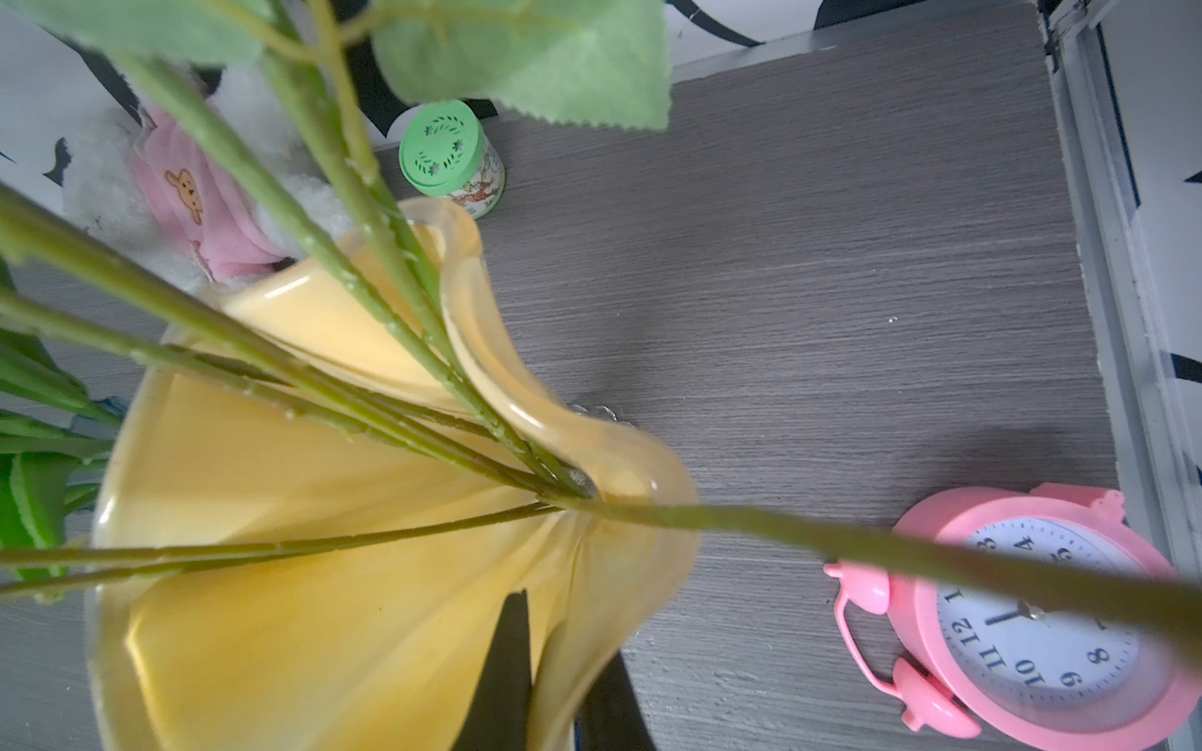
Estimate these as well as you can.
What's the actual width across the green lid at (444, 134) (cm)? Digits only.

6.7

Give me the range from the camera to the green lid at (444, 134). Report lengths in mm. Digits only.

319

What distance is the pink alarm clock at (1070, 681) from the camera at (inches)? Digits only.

7.5

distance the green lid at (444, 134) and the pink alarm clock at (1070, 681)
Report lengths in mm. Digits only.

461

